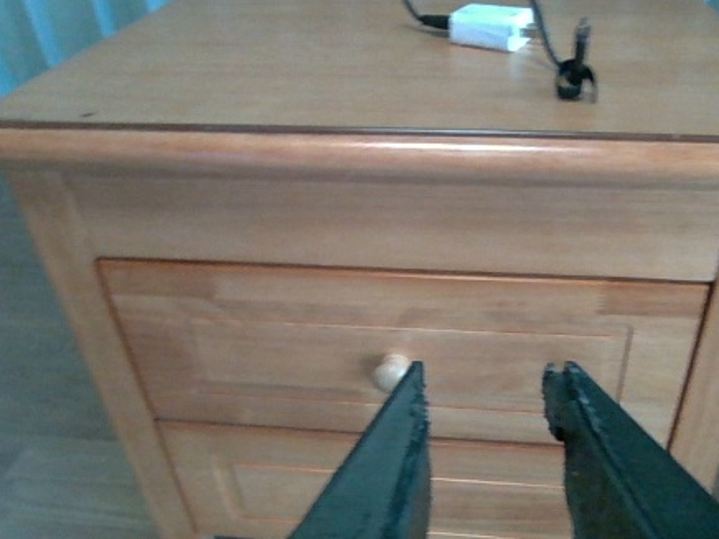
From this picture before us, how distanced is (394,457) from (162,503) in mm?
564

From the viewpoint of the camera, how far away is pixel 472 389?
441 mm

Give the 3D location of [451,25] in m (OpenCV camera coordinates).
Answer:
(0.064, -0.170, 0.445)

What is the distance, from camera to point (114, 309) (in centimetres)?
45.5

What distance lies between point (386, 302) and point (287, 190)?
0.306 feet

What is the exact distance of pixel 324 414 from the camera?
48.1cm

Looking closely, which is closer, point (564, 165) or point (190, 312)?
point (564, 165)

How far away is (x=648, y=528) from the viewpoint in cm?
6.4

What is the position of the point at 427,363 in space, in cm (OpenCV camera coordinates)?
(4.5, 6.1, 43.2)

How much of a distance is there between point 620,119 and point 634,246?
7.2cm

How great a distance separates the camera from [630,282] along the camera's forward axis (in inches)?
14.55

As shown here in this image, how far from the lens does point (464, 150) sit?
0.328m

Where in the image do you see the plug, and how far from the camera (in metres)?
[490,28], 0.428 metres

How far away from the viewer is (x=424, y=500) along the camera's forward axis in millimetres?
89

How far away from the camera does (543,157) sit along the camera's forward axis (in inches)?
12.61

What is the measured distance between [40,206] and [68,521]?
1.609 ft

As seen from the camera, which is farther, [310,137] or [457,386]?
[457,386]

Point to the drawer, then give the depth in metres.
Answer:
[261, 320], 0.436 metres

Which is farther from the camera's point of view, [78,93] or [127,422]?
[127,422]
